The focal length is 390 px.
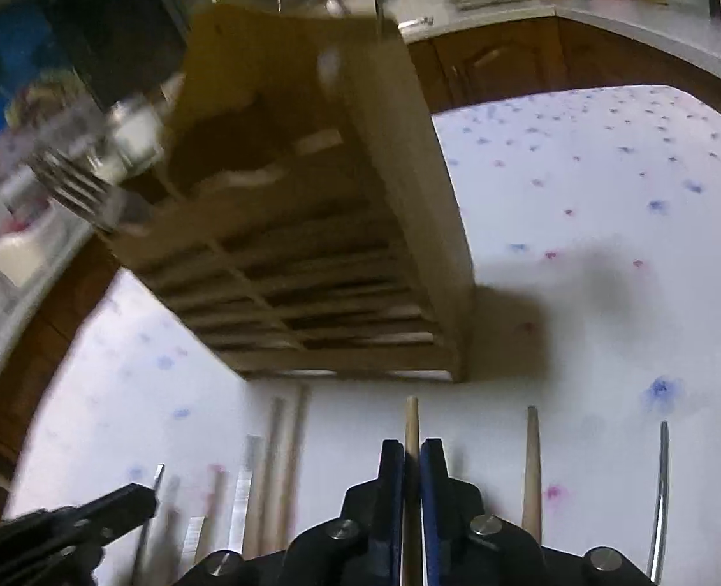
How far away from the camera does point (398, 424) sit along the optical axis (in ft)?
0.527

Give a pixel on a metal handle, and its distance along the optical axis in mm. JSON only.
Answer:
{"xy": [662, 486], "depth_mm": 92}

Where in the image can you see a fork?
[79, 192]

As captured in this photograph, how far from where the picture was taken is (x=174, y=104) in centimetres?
16.8

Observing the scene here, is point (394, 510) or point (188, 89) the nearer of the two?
point (394, 510)

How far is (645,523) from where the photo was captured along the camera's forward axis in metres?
0.087

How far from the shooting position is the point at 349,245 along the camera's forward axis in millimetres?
128

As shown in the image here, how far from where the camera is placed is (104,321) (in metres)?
0.418

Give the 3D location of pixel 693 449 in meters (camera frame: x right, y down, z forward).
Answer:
(0.118, 0.052, 0.094)

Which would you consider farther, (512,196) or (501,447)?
(512,196)

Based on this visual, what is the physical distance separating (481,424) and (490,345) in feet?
0.131

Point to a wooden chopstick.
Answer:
(412, 422)

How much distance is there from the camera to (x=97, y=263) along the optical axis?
1.016m

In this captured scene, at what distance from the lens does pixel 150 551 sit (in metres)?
0.160

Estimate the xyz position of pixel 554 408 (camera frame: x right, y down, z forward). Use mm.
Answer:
(75, 43, 134)

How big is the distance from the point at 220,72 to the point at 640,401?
0.225 meters

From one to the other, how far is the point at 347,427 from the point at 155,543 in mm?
133

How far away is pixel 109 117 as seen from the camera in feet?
4.392

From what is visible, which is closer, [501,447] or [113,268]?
[501,447]

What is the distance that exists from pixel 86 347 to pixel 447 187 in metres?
0.453
